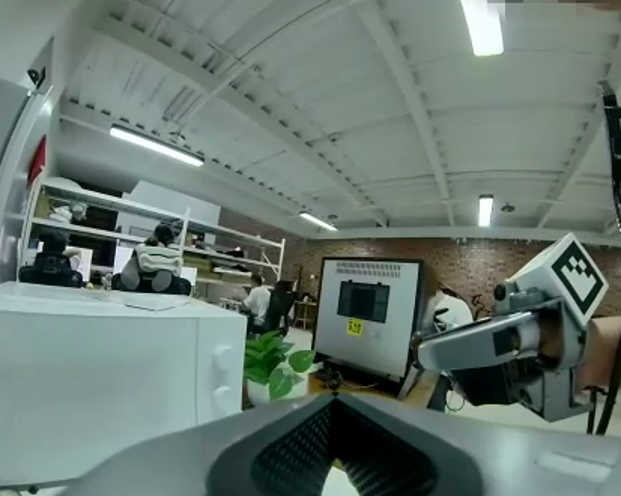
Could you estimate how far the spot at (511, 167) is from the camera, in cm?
238.9 centimeters

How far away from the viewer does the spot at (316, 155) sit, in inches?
125.5 inches

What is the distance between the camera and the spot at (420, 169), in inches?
122.8 inches

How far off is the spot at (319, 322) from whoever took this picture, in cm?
90.5 centimeters

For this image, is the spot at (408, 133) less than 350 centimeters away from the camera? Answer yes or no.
yes

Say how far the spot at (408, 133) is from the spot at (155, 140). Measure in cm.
292.7 centimeters

